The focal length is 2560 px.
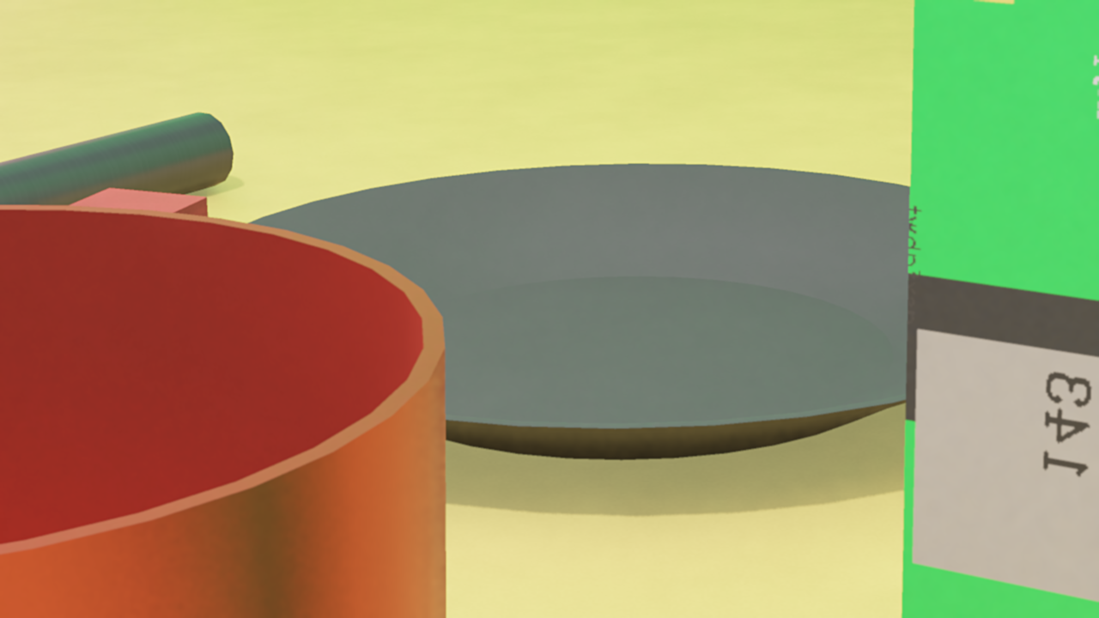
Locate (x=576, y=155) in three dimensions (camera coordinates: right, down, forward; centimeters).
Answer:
(0.9, -5.3, 87.9)

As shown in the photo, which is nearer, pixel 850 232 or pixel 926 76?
pixel 926 76

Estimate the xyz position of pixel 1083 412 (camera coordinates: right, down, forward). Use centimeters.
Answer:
(6.3, 1.2, 30.1)

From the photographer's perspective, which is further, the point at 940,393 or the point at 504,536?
the point at 504,536

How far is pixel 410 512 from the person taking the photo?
1.131 feet

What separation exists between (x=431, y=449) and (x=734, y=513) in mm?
213

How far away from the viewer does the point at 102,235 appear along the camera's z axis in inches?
17.31

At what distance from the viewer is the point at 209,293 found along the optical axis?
434 mm

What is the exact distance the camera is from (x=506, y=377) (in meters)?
0.637

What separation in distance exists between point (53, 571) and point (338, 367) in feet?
0.410

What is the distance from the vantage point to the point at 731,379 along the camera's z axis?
2.071 feet

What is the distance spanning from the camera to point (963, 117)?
299 mm

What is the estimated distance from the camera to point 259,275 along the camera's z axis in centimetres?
42.6

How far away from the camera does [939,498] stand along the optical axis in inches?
12.36

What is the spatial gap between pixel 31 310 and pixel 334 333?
0.064 meters

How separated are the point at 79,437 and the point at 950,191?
0.201 metres

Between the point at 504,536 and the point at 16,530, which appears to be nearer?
the point at 16,530
